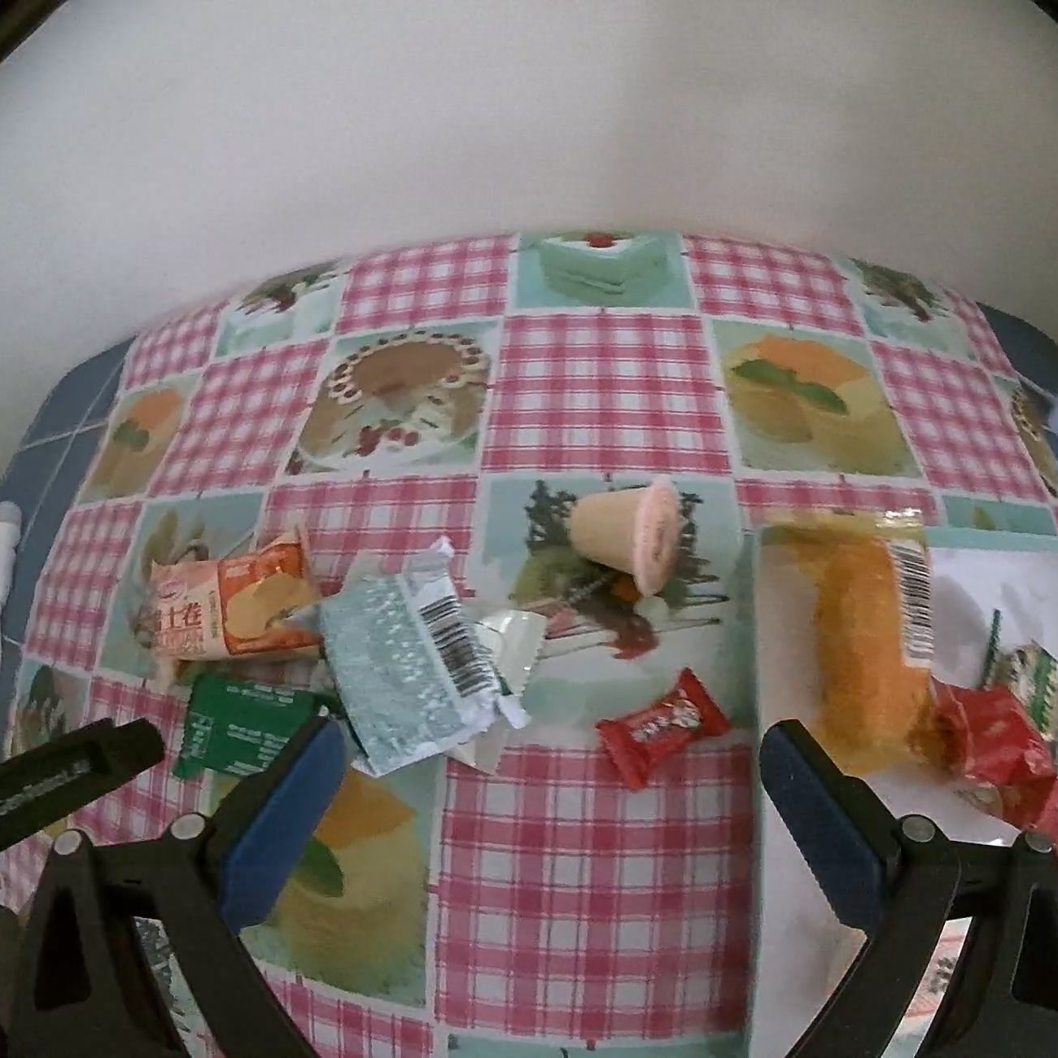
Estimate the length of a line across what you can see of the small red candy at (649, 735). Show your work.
Physical size ≈ 4.3 cm
Edge pixels: (610, 761), (710, 696)
Apparent size = sqrt((710 - 610)^2 + (761 - 696)^2) = 119 px
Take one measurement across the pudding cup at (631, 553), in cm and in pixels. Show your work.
Physical size ≈ 4.1 cm
Edge pixels: (618, 490), (641, 594)
Apparent size = sqrt((641 - 618)^2 + (594 - 490)^2) = 107 px
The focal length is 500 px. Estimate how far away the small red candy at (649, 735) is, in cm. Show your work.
Depth = focal length * physical size / apparent size = 500 * 4.3 / 119 = 18.1 cm
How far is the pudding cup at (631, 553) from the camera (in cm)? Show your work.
Depth = focal length * physical size / apparent size = 500 * 4.1 / 107 = 19.2 cm
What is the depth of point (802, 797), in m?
0.081
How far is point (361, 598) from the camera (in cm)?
16.3
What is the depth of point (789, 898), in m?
0.144
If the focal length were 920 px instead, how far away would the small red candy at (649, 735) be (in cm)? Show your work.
Depth = focal length * physical size / apparent size = 920 * 4.3 / 119 = 33.2 cm
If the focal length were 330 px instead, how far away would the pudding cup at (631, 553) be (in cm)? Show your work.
Depth = focal length * physical size / apparent size = 330 * 4.1 / 107 = 12.6 cm
